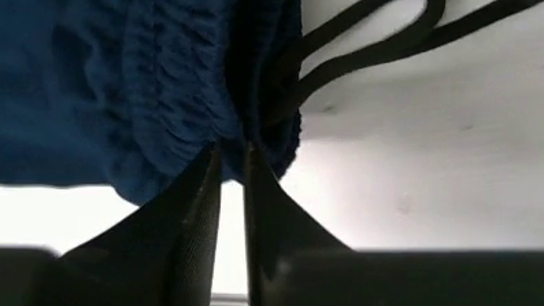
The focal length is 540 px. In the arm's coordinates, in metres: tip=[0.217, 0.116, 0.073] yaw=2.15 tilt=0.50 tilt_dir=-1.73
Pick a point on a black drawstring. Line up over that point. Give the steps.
Black drawstring: at (419, 30)
Going straight down, the gripper lands at: (260, 111)
Gap right in the picture ≈ 0.040 m
Gap up in the picture ≈ 0.018 m
Picture right, in the arm's axes = (cos(yaw), sin(yaw)) = (cos(2.15), sin(2.15)) = (-0.547, 0.837)
Picture up, in the arm's axes = (-sin(yaw), cos(yaw)) = (-0.837, -0.547)
Move = gap right × picture right + gap up × picture up = 0.040 × (-0.547, 0.837) + 0.018 × (-0.837, -0.547) = (-0.037, 0.024) m
Goal = tip + move = (0.217, 0.116) + (-0.037, 0.024) = (0.180, 0.140) m
Distance to move = √((-0.037)² + 0.024²) = 0.044 m
Lined up already (within 0.02 m)? 0.044 ≥ 0.02, so no
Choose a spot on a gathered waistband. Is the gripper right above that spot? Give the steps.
Gathered waistband: at (187, 30)
Going straight down, the gripper lands at: (260, 111)
Gap right in the picture ≈ -0.024 m
Gap up in the picture ≈ 0.023 m
Picture right, in the arm's axes = (cos(yaw), sin(yaw)) = (cos(2.15), sin(2.15)) = (-0.547, 0.837)
Picture up, in the arm's axes = (-sin(yaw), cos(yaw)) = (-0.837, -0.547)
Move = gap right × picture right + gap up × picture up = -0.024 × (-0.547, 0.837) + 0.023 × (-0.837, -0.547) = (-0.006, -0.033) m
Goal = tip + move = (0.217, 0.116) + (-0.006, -0.033) = (0.211, 0.083) m
Distance to move = √((-0.006)² + (-0.033)²) = 0.034 m
Lined up (within 0.02 m)? 0.034 ≥ 0.02, so no
